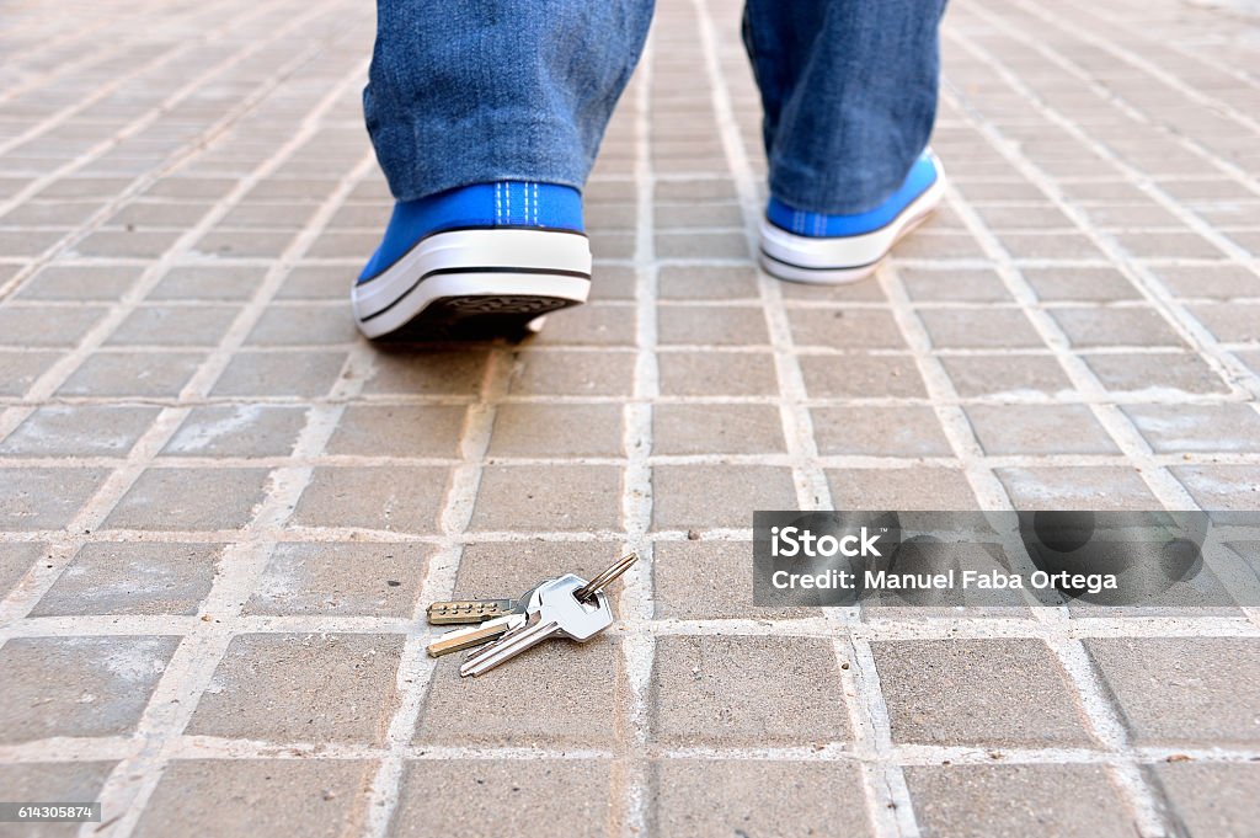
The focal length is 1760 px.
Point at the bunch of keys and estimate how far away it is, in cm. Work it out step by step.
Pixel: (527, 619)
Edge pixels: (428, 649), (637, 559)
Apparent size = sqrt((637 - 428)^2 + (649 - 559)^2) = 228 px
Actual size ≈ 7.8 cm
Depth = focal length * actual size / apparent size = 1760 * 7.8 / 228 = 60.2 cm
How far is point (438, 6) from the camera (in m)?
0.70
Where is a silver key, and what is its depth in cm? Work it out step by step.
Pixel: (545, 624)
Edge pixels: (460, 670), (604, 593)
Apparent size = sqrt((604 - 460)^2 + (670 - 593)^2) = 163 px
Actual size ≈ 5.6 cm
Depth = focal length * actual size / apparent size = 1760 * 5.6 / 163 = 60.5 cm
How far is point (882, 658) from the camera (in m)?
0.59
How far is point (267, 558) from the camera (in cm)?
64.6
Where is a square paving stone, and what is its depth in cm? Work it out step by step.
Pixel: (980, 694)
Edge pixels: (881, 679), (1080, 710)
Apparent size = sqrt((1080 - 881)^2 + (710 - 679)^2) = 201 px
Actual size ≈ 6.6 cm
Depth = focal length * actual size / apparent size = 1760 * 6.6 / 201 = 57.8 cm
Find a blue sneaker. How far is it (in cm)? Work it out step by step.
Pixel: (476, 261)
Edge pixels: (351, 297), (582, 233)
Apparent size = sqrt((582 - 351)^2 + (297 - 233)^2) = 240 px
Actual size ≈ 9.8 cm
Depth = focal length * actual size / apparent size = 1760 * 9.8 / 240 = 71.9 cm
